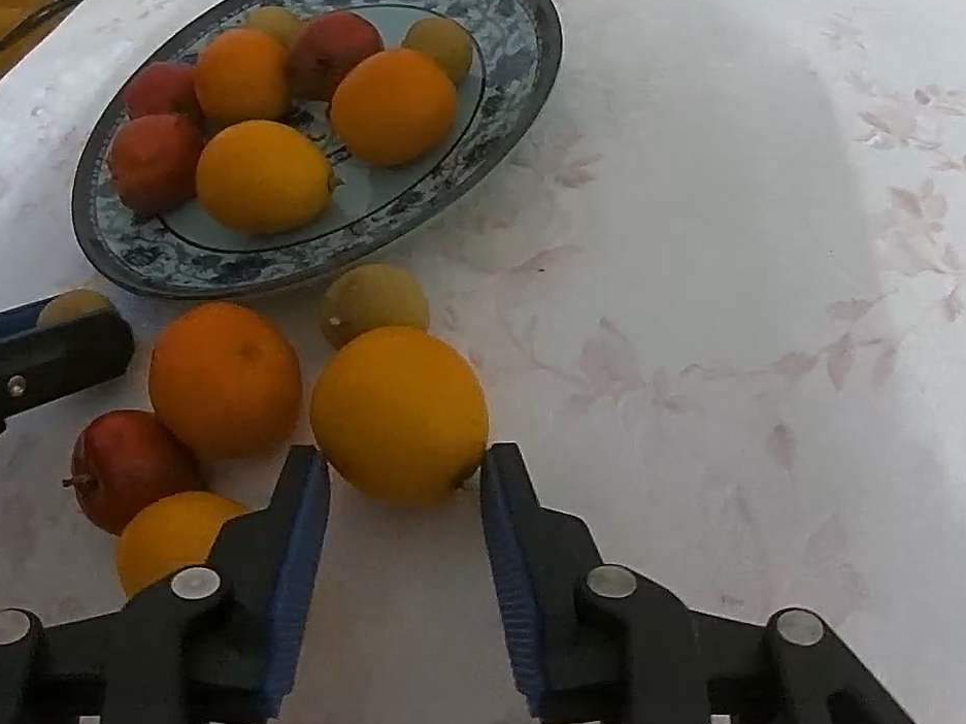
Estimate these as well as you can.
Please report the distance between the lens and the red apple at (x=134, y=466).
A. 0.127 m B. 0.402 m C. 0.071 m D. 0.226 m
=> A
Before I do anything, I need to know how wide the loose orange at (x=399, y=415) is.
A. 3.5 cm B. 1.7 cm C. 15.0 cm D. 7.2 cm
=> A
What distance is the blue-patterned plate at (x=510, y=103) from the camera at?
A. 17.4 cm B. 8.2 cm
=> A
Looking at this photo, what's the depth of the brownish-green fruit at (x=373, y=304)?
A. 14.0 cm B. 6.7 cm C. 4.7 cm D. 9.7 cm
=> A
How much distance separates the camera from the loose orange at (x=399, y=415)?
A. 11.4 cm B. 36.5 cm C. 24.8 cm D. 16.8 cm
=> A
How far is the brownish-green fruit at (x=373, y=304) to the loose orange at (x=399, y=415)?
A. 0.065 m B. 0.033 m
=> B
